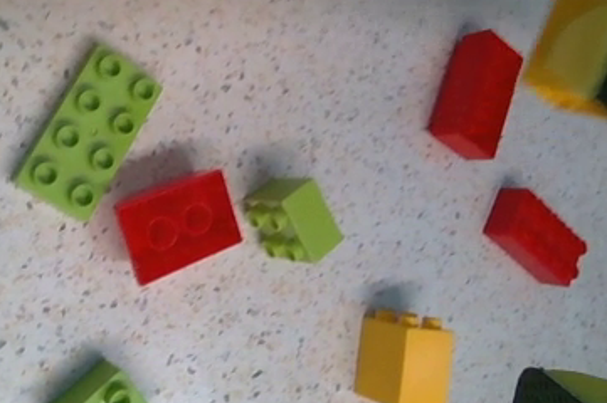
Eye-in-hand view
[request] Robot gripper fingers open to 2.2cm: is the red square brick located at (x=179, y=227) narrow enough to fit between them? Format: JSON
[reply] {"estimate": false}
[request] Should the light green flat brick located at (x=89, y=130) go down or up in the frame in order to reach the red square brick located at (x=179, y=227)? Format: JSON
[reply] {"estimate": "down"}
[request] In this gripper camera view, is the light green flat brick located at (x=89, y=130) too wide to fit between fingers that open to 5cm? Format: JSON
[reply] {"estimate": false}
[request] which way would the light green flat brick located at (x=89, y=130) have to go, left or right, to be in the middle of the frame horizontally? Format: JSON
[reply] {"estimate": "right"}
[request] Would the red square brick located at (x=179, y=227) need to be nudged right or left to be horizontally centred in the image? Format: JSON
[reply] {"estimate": "right"}
